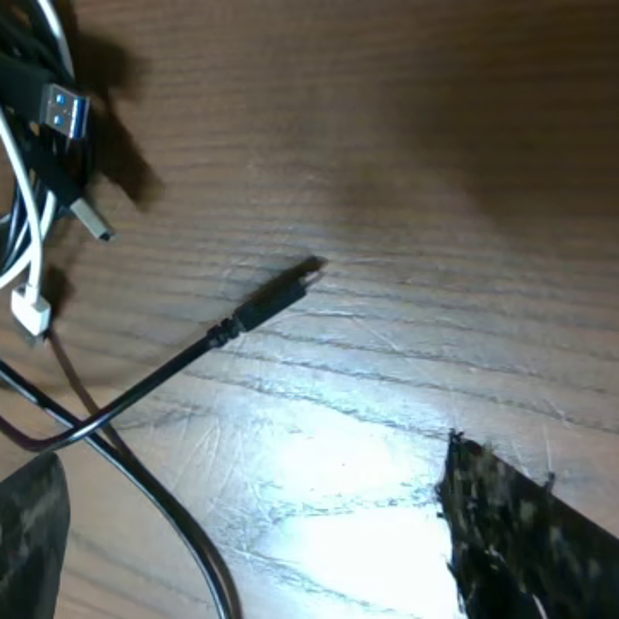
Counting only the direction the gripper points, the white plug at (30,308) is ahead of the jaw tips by 10.4 cm.
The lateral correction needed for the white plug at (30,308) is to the left.
